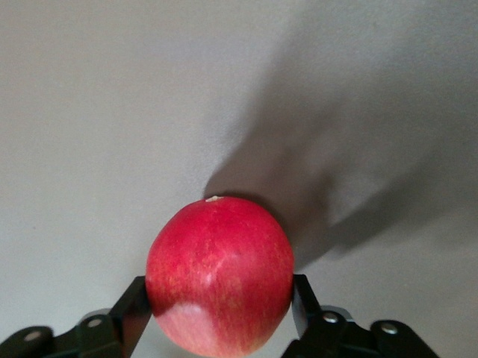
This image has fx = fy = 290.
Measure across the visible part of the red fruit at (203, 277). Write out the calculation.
Real size: about 7.0 cm
Opposite edges: (146, 277), (292, 277)
Apparent size = 292 - 146 = 146 px
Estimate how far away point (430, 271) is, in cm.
13.5
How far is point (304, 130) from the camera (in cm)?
12.9
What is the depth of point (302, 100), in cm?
12.4
